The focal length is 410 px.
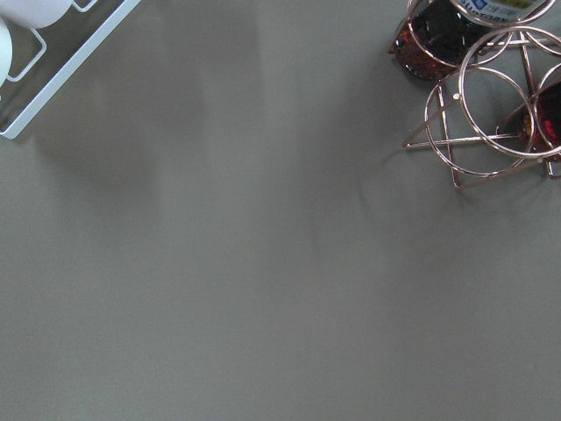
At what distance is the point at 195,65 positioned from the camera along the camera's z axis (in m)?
0.381

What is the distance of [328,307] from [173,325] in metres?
0.135

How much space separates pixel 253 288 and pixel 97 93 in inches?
9.06

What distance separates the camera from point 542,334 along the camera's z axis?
353 mm

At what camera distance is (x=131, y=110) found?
0.375m

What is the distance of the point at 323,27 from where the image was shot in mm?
388

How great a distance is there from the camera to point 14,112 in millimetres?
373

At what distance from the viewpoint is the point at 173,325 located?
35.0 cm

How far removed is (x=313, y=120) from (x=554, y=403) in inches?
12.71

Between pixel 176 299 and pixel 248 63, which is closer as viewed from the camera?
pixel 176 299

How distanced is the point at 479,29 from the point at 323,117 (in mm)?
141

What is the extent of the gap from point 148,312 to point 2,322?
0.126 meters

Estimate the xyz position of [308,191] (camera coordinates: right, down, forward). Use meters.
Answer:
(0.024, -0.019, 0.367)

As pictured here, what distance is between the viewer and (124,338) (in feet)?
1.145

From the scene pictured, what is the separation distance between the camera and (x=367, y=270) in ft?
1.177

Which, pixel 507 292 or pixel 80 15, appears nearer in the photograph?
pixel 507 292

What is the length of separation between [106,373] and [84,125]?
0.720ft

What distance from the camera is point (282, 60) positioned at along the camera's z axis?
38.3cm

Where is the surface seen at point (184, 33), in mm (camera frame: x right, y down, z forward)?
(-91, -169, 386)

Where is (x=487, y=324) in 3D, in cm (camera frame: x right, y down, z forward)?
(18.0, 9.7, 35.4)

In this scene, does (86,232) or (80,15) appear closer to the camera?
(86,232)
